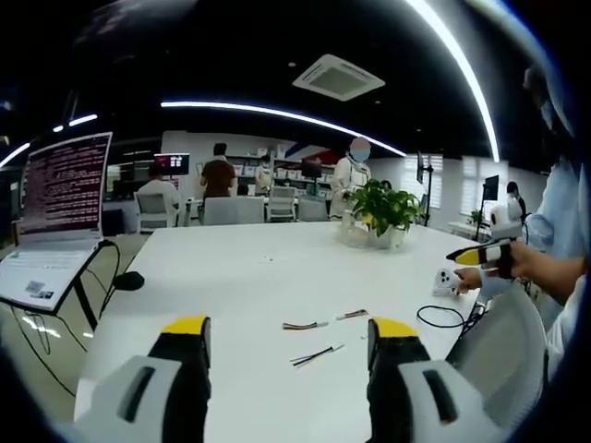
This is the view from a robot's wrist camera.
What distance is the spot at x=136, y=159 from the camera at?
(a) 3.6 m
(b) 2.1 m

(a)

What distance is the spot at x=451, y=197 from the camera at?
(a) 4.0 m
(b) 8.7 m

(a)

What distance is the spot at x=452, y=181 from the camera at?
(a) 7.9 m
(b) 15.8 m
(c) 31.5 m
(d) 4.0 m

(d)

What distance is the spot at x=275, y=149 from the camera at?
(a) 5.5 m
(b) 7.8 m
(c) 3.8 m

(a)

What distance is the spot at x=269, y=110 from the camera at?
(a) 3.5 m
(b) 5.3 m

(a)

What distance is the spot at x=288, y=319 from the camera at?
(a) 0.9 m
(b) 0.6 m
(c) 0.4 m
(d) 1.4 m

(c)

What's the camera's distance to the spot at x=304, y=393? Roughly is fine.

0.2 m

